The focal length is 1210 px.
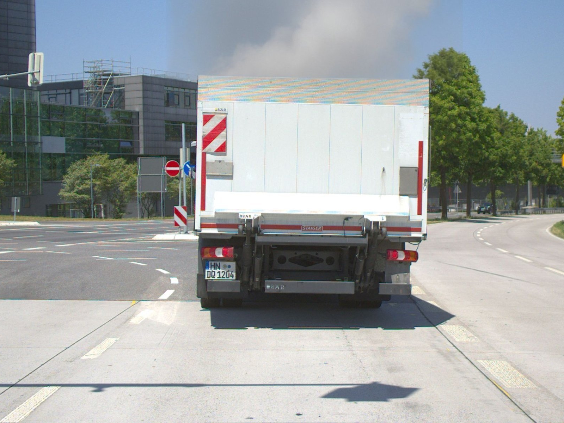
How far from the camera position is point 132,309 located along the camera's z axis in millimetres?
15462

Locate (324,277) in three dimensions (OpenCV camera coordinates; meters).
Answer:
(0.47, 0.73, 13.31)

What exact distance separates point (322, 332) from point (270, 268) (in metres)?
2.08

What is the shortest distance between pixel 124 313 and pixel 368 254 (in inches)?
123

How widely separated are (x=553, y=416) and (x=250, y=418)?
2117mm

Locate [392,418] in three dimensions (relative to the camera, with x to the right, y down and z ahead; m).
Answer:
(0.75, 1.40, 8.22)

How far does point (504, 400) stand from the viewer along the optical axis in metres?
8.97

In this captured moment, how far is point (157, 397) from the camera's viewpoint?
29.9 ft

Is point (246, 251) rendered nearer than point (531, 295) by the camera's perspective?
Yes

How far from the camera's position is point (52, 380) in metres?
9.77

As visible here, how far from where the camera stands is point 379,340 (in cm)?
1262

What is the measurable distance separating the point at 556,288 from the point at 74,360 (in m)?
11.7

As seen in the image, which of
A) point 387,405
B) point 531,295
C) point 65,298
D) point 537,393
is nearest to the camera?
point 387,405

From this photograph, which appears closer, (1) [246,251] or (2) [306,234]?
(2) [306,234]

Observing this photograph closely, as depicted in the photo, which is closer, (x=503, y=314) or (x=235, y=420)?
(x=235, y=420)

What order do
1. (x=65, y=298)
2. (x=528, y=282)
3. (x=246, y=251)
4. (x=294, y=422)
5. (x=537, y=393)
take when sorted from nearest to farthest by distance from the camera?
1. (x=294, y=422)
2. (x=537, y=393)
3. (x=246, y=251)
4. (x=65, y=298)
5. (x=528, y=282)

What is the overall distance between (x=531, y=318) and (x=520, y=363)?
4.22m

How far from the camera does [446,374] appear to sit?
10.3 m

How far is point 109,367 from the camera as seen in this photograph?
10453 mm

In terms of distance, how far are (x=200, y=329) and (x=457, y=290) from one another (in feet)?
23.5

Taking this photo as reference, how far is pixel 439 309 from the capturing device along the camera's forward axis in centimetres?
1597

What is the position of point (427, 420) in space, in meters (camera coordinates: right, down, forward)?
(0.98, 1.40, 8.17)

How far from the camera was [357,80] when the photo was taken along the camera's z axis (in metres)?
12.7
